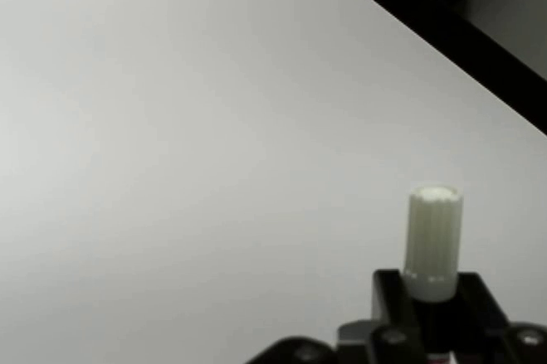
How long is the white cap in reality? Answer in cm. 3.1 centimetres.
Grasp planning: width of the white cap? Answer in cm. 1.4 centimetres.
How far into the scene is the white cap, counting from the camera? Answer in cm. 16.1 centimetres.
